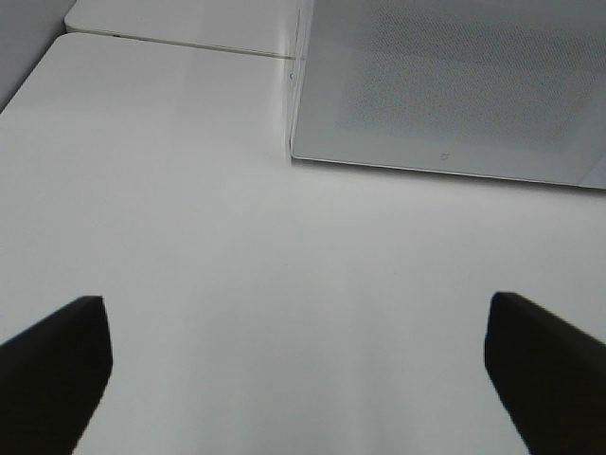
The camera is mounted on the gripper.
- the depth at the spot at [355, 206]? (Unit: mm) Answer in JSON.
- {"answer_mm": 493}
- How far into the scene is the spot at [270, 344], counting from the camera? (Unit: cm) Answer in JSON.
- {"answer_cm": 37.7}
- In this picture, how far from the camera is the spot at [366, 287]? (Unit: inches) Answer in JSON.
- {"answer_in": 16.7}
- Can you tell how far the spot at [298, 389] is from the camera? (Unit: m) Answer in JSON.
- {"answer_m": 0.355}
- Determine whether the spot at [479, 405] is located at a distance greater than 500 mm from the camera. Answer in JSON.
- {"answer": false}
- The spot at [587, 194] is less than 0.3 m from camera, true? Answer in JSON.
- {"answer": false}
